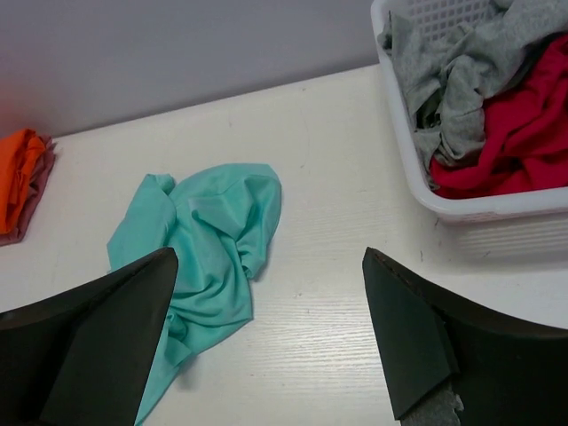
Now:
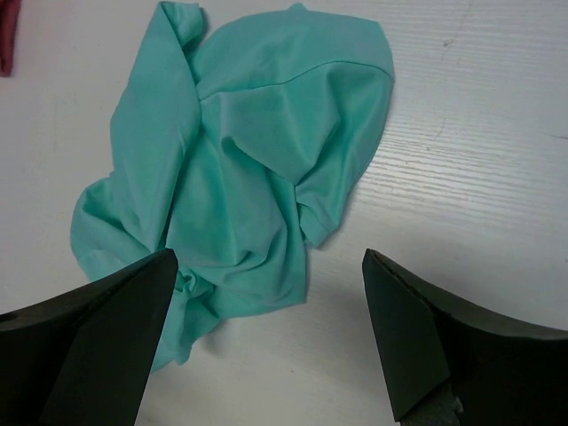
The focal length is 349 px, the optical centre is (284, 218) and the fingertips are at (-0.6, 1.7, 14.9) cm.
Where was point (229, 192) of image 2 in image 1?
[196, 243]
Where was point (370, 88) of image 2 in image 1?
[268, 186]
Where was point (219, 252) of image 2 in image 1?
[192, 283]
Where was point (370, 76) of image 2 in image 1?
[267, 181]
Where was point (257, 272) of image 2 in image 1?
[218, 296]
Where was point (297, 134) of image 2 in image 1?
[233, 214]
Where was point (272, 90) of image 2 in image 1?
[216, 197]
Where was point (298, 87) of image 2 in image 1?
[230, 192]
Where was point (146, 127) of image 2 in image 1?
[139, 230]
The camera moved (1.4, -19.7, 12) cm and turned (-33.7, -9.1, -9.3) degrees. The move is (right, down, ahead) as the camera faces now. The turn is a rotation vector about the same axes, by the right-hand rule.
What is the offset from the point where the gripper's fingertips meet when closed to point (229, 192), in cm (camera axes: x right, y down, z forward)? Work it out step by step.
In image 1: (196, 243)
Lens distortion: small
With the camera's turn undone = (196, 243) rotated by (33.7, 9.1, 9.3) degrees = (261, 10)
Shift in y = 10 − 192 = -182 px
Pixels from centre = 10 − 218 = -208 px
Depth = (focal length × move down − pixels from centre × move ahead) ÷ shift = (349 × (-19.7) − (-208) × 12) ÷ (-182) = (-6875.3 − (-2496)) ÷ (-182) = -4379.3 ÷ (-182) = 24.1 cm
Right of the camera = (x − centre x) × depth ÷ focal length = (229 − 284) × 24.1 ÷ 349 = -3.8 cm
Down from the camera = (y − centre y) × depth ÷ focal length = (192 − 218) × 24.1 ÷ 349 = -1.8 cm
Offset = (right, down, depth) − fingertips = (-3.8, -1.8, 24.1) − (-0.6, 1.7, 14.9) = (-3.2, -3.5, 9.2) cm
Is that point where the fingertips would close? no
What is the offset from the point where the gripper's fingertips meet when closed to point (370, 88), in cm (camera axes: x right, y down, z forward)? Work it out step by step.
In image 1: (268, 186)
Lens distortion: small
With the camera's turn undone = (268, 186) rotated by (33.7, 9.1, 9.3) degrees = (356, -62)
Shift in y = -62 − 88 = -150 px
Pixels from centre = -62 − 218 = -280 px
Depth = (focal length × move down − pixels from centre × move ahead) ÷ shift = (349 × (-19.7) − (-280) × 12) ÷ (-150) = (-6875.3 − (-3360)) ÷ (-150) = -3515.3 ÷ (-150) = 23.4 cm
Right of the camera = (x − centre x) × depth ÷ focal length = (370 − 284) × 23.4 ÷ 349 = 5.8 cm
Down from the camera = (y − centre y) × depth ÷ focal length = (88 − 218) × 23.4 ÷ 349 = -8.7 cm
Offset = (right, down, depth) − fingertips = (5.8, -8.7, 23.4) − (-0.6, 1.7, 14.9) = (6.4, -10.4, 8.5) cm
Is that point where the fingertips would close? no
